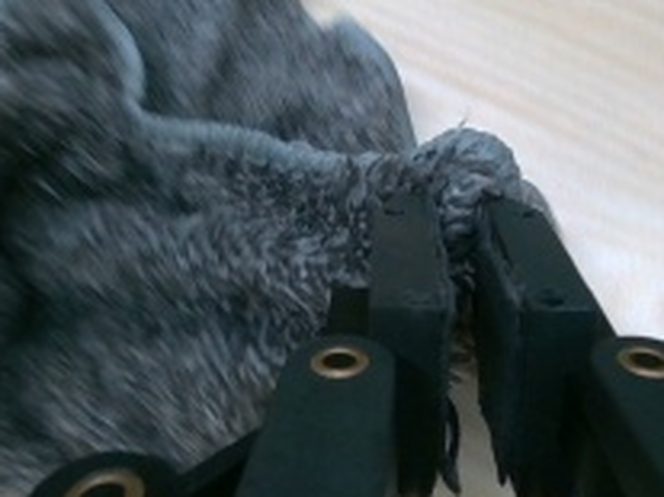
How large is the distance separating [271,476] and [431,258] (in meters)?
0.041

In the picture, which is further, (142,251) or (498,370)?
(142,251)

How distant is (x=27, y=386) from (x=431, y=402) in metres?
0.125

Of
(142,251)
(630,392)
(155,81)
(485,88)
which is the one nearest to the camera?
(630,392)

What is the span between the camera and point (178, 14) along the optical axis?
7.74 inches

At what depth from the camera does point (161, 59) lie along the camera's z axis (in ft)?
0.634

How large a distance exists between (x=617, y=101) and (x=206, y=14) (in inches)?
5.07

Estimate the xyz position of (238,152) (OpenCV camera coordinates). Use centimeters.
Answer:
(-2.2, -2.3, 16.7)

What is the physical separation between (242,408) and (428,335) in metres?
0.076

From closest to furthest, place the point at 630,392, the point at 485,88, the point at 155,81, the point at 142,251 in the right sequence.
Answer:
the point at 630,392, the point at 142,251, the point at 155,81, the point at 485,88

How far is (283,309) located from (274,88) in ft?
0.239

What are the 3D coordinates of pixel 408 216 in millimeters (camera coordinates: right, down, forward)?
(13, -5, 114)

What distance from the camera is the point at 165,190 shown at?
0.563 feet

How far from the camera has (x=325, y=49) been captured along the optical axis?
199mm

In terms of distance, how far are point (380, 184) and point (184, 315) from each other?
0.179ft

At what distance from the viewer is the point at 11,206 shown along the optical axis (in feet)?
0.575

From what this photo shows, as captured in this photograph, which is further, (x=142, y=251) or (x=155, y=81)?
(x=155, y=81)

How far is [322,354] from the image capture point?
74mm

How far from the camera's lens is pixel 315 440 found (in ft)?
0.201

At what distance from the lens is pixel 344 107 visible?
0.608 ft

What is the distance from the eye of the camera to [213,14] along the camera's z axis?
0.198m

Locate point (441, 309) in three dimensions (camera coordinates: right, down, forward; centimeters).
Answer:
(1.2, 0.7, 7.8)
